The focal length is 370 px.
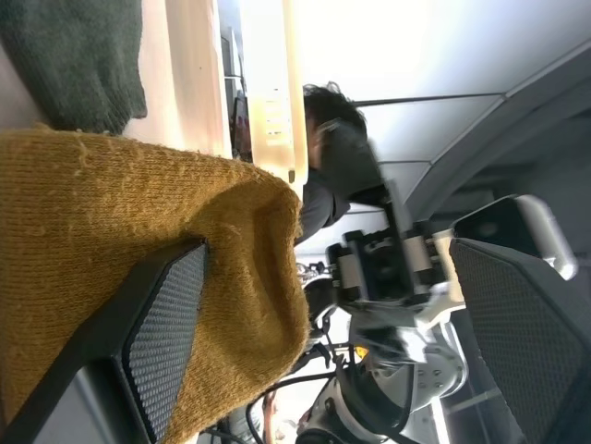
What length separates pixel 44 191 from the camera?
70 millimetres

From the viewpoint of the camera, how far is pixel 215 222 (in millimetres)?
108

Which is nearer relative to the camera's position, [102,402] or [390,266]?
[102,402]

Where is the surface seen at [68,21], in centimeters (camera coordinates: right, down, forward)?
(-8.0, -7.1, 12.5)

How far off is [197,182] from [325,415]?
0.294 m

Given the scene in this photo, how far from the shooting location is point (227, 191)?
0.106 meters

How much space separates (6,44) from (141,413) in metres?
0.110

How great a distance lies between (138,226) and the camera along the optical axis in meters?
0.087

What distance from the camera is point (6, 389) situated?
73 mm

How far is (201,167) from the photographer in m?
0.093

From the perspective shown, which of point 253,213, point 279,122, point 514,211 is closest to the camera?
point 253,213

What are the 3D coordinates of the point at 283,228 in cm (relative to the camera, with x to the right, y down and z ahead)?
(-0.4, 0.2, 12.1)

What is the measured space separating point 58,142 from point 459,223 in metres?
0.183

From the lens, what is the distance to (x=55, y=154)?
0.070 meters

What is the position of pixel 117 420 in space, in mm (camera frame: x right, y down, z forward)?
(-30, 33, 60)

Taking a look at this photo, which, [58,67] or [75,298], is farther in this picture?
[58,67]

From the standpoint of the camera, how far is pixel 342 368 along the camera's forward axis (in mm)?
308

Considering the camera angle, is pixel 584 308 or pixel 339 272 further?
pixel 339 272

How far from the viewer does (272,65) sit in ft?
1.039

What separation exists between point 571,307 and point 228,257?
0.084m

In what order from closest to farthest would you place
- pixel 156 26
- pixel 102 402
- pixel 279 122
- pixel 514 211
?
pixel 102 402 < pixel 514 211 < pixel 156 26 < pixel 279 122

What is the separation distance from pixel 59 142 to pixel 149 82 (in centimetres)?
19.2

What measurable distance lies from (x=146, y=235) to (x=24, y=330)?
0.104 feet
